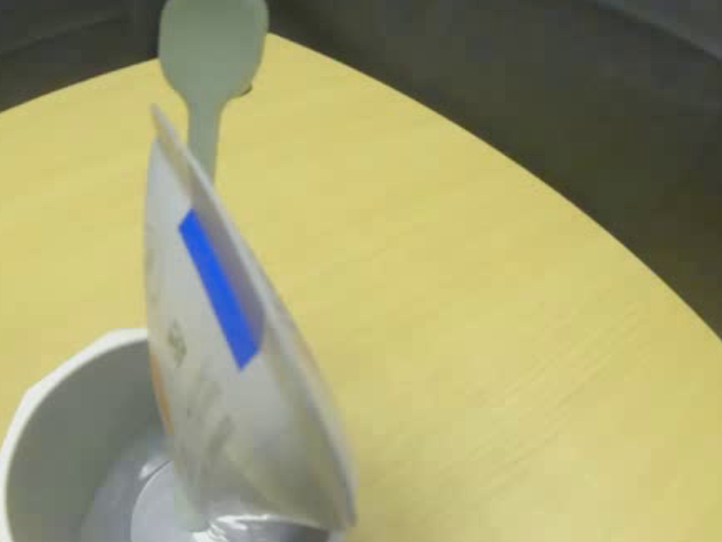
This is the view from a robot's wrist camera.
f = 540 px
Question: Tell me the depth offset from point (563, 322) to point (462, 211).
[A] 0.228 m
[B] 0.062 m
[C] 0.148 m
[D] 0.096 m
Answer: [B] 0.062 m

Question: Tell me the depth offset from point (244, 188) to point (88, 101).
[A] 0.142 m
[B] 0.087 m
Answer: [B] 0.087 m

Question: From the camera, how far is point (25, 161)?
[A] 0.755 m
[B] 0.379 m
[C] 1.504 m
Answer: [B] 0.379 m

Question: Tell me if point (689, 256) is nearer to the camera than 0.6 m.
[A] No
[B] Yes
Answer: [B] Yes

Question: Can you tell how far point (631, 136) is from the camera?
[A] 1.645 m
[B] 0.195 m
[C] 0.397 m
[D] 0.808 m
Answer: [C] 0.397 m

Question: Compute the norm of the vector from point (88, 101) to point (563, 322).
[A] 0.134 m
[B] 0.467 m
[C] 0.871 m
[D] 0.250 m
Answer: [B] 0.467 m

